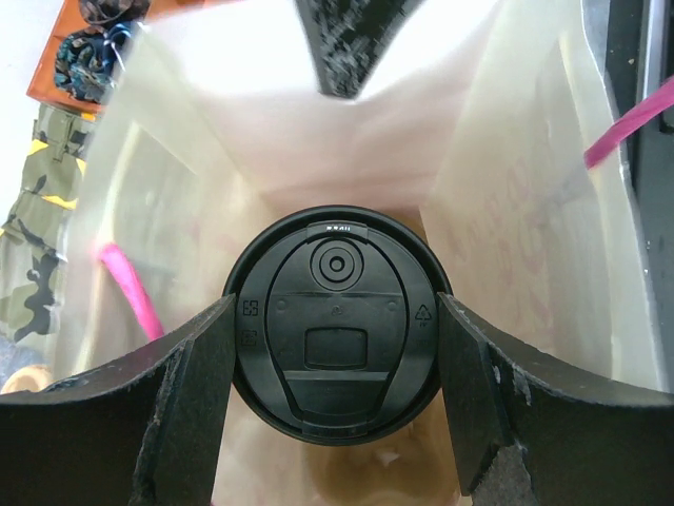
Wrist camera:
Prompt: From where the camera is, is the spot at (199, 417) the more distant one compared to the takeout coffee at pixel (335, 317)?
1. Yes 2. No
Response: 2. No

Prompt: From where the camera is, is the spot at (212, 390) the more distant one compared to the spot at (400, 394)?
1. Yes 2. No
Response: 2. No

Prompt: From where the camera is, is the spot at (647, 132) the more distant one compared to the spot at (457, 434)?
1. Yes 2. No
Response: 1. Yes

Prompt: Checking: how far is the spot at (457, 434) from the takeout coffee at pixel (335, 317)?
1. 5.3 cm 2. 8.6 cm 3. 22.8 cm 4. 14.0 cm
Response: 1. 5.3 cm

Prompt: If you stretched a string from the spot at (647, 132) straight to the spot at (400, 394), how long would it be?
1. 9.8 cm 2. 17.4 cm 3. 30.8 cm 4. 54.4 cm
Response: 3. 30.8 cm

